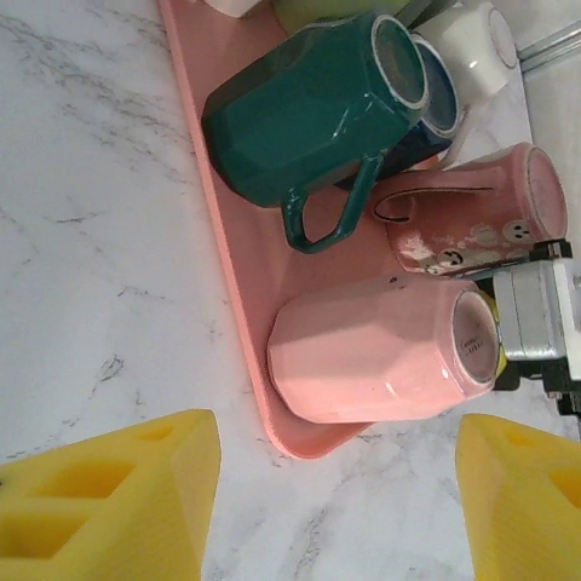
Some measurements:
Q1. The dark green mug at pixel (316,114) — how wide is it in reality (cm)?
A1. ~8.2cm

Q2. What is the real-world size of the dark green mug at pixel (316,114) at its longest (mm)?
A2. ~125mm

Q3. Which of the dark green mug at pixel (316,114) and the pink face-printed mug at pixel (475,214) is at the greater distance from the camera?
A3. the pink face-printed mug

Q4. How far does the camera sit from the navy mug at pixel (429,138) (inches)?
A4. ~12.0in

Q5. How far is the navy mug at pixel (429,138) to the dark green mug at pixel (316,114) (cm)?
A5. ~10.3cm

